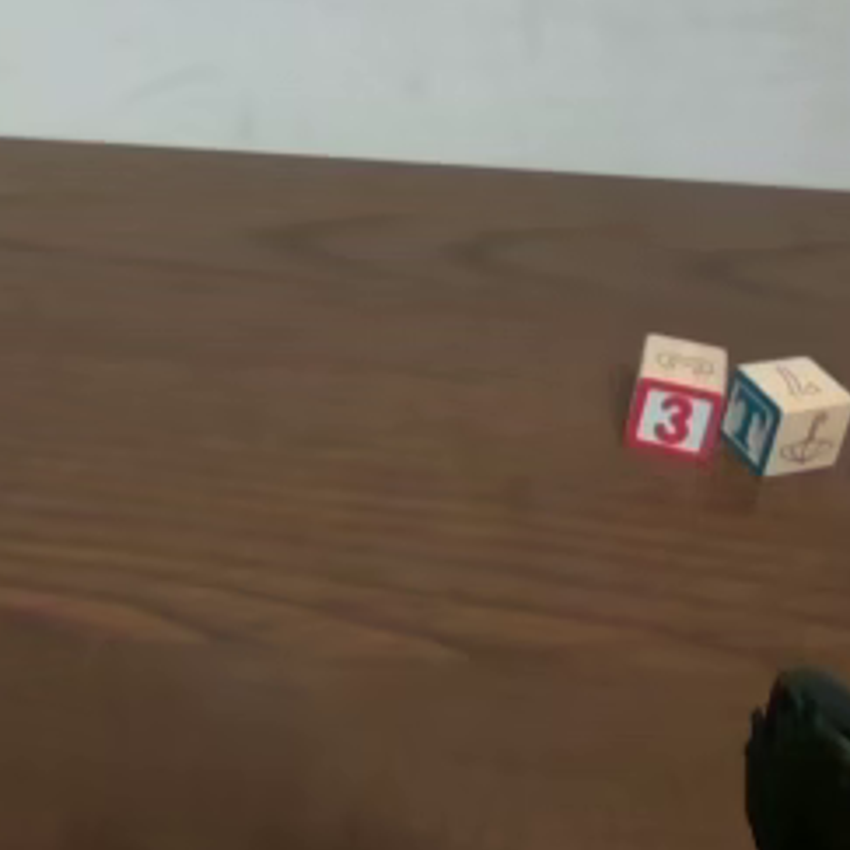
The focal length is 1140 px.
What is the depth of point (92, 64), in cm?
61.2
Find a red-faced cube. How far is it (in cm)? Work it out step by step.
Pixel: (683, 369)
Edge pixels: (668, 448), (690, 345)
Size in pixels = √((690 - 668)² + (448 - 345)²) = 105 px
Actual size ≈ 3.8 cm
Distance = focal length × actual size / size in pixels = 1140 × 3.8 / 105 = 41.3 cm
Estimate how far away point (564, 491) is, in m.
0.39
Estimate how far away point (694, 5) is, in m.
0.58
